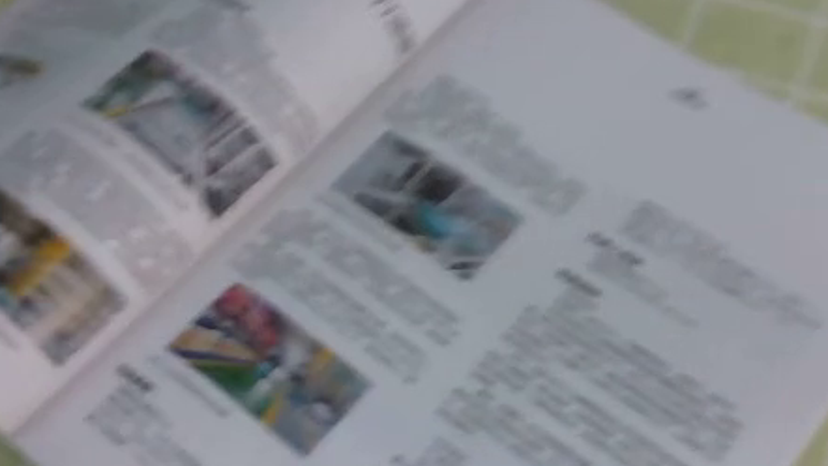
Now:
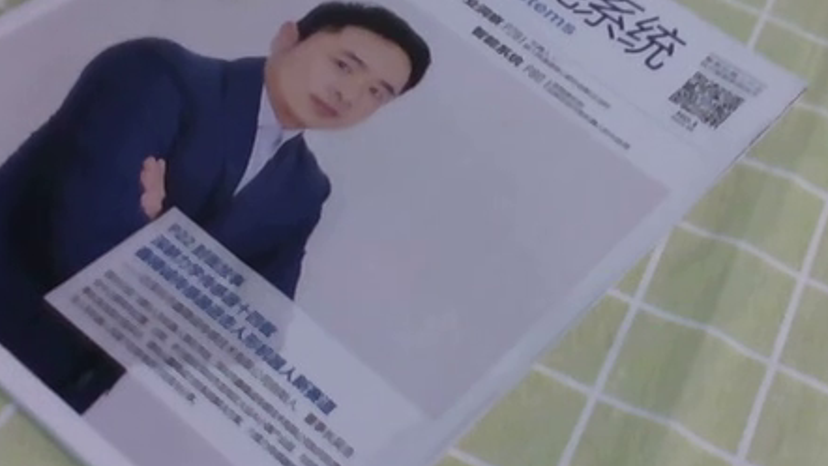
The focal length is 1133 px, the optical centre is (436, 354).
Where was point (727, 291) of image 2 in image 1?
out of view
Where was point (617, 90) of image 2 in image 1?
[773, 243]
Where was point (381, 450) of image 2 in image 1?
out of view
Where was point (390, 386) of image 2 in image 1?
out of view
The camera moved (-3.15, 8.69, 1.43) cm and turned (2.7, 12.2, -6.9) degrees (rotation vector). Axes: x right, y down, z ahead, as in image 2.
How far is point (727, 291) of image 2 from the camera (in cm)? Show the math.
In image 1: out of view, so can't triangulate
Depth ≈ 38.1 cm
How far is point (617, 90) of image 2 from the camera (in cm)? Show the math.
In image 1: (773, 243)
Lens distortion: small
Corrected for the turn = (773, 243) rotated by (-2.7, -12.2, 6.9) degrees = (530, 325)
Disparity in y = 325 - 90 = 235 px
Pixels from centre = 325 - 354 = -29 px
Depth = (focal length * move down - pixels from centre * move ahead) / disparity = (1133 * 8.69 - (-29) * 1.43) / 235 = (9845.77 - (-41.47)) / 235 = 9887.24 / 235 = 42.1 cm
